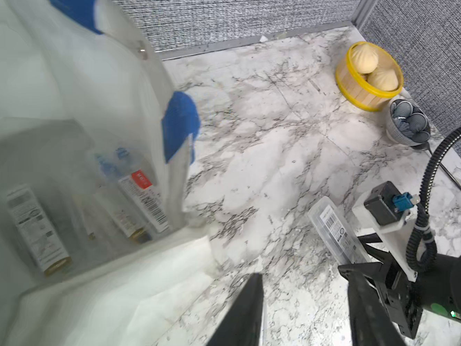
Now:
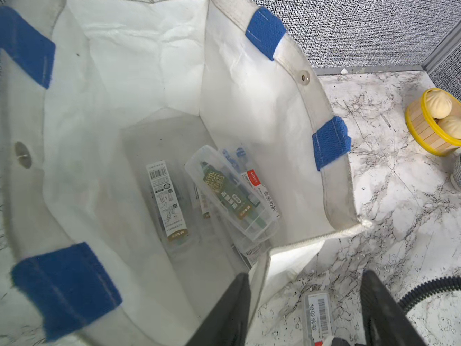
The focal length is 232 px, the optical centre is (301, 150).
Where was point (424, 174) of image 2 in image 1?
[359, 133]
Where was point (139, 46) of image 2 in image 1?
out of view
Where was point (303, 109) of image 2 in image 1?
[152, 91]
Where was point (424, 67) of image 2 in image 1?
[354, 22]
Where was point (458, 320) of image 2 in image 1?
hidden
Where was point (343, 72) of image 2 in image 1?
[263, 40]
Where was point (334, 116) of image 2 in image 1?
[176, 92]
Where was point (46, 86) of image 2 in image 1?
out of view
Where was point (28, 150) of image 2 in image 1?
out of view
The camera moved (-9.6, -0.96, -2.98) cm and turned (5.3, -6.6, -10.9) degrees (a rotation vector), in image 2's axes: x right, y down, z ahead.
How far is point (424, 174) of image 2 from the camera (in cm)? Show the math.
In image 1: (359, 133)
Lens distortion: small
Corrected for the turn = (359, 133) rotated by (-5.3, 6.6, 10.9) degrees = (388, 168)
Shift in x = 388 − 424 = -36 px
Pixels from centre = 388 − 301 = 87 px
Depth = (focal length × move right − pixels from centre × move ahead) / shift = (232 × (-9.6) − 87 × (-2.98)) / (-36) = (-2227.2 − (-259.26)) / (-36) = -1967.94 / (-36) = 54.7 cm
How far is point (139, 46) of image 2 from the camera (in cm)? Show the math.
In image 1: out of view, so can't triangulate
Depth by eye ≈ 24.9 cm
